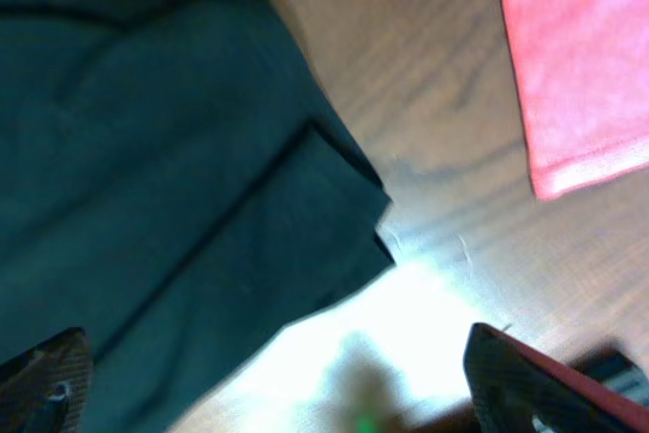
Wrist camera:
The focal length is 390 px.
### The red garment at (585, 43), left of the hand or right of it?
right

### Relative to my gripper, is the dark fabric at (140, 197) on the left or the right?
left

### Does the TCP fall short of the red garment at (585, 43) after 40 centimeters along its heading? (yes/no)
no

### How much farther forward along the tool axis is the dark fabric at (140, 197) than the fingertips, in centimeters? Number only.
16.3

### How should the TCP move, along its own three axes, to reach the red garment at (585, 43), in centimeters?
17.3 to the right; 6.8 up; 16.5 forward

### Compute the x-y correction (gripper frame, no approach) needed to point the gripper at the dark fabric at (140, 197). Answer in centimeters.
8.8 to the left; 2.4 down

